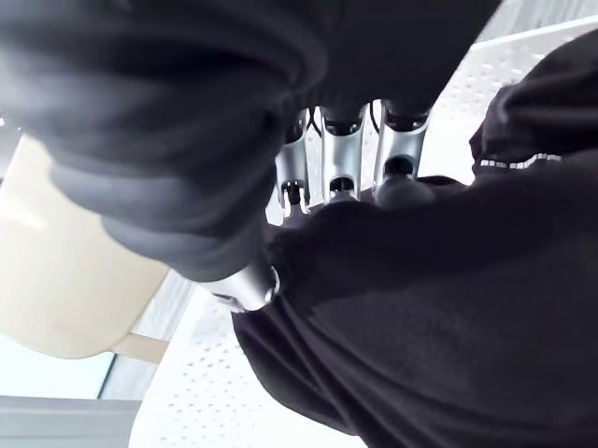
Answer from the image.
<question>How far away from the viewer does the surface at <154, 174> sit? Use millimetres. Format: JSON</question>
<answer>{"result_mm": 61}</answer>
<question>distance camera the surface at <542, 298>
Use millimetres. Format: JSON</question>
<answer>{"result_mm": 96}</answer>
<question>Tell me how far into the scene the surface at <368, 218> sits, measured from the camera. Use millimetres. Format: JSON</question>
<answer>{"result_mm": 119}</answer>
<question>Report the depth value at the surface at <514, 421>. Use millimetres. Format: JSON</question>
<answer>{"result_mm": 86}</answer>
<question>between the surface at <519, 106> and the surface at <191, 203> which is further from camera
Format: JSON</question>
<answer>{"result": "surface at <519, 106>"}</answer>
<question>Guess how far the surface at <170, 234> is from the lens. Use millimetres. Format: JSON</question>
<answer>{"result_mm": 76}</answer>
